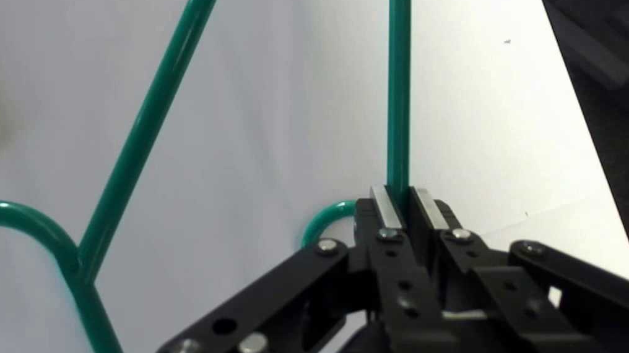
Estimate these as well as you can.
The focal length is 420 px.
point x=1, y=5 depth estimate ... 261 mm
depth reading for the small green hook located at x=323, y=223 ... 245 mm
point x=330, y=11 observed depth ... 239 mm
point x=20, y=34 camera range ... 261 mm
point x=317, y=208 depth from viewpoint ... 247 mm
